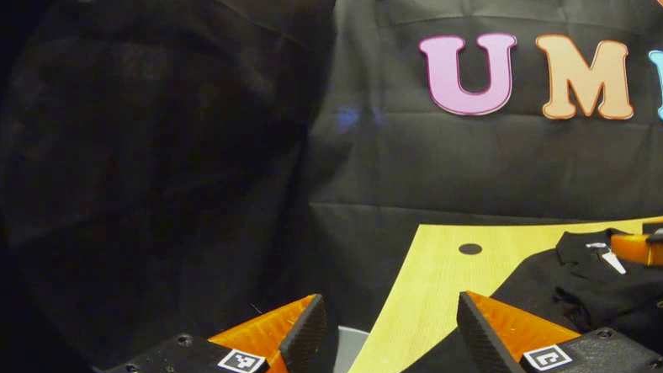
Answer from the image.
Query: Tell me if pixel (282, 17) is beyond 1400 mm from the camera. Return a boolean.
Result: false
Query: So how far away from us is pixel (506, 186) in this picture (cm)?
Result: Maybe 67.5 cm.
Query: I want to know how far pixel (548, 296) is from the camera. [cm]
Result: I'd estimate 26.9 cm.
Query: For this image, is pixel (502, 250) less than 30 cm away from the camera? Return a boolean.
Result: false
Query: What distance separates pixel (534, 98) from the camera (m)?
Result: Looks like 0.562 m.
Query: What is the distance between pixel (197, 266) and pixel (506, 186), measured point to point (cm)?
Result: That's roughly 83.5 cm.
